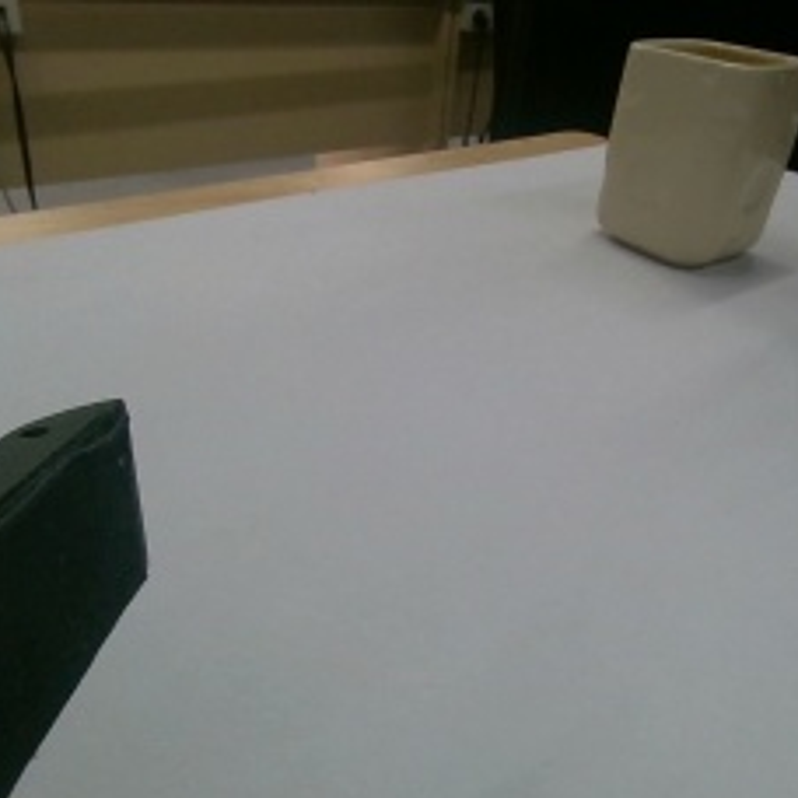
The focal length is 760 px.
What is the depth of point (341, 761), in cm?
17.2
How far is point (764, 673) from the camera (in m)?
0.203
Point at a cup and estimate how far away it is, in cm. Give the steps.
Pixel: (712, 96)
Opposite edges: (609, 135), (781, 169)
Span in the image = √((781 − 609)² + (169 − 135)²) = 175 px
Real span ≈ 9.6 cm
Depth = focal length × real span ÷ span in the image = 760 × 9.6 ÷ 175 = 41.7 cm
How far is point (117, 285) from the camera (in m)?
0.351
